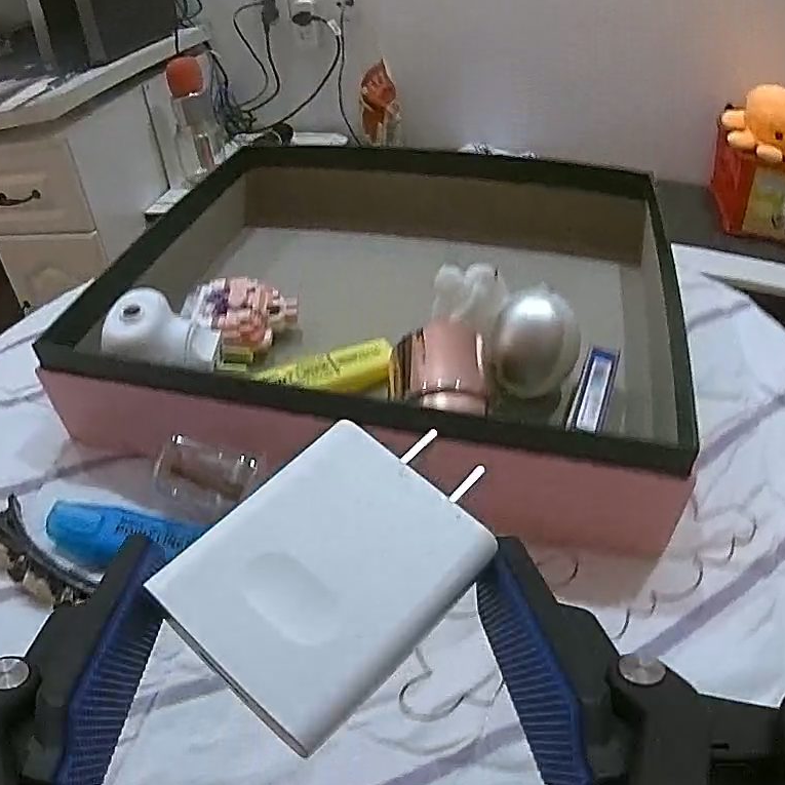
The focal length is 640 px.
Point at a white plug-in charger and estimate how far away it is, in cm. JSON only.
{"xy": [310, 592], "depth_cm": 9.8}
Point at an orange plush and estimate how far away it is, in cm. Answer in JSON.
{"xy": [778, 124], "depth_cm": 79.3}
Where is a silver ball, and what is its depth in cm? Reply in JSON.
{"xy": [533, 347], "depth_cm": 25.7}
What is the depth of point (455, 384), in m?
0.238
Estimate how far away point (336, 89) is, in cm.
126.1
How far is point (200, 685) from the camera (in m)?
0.202
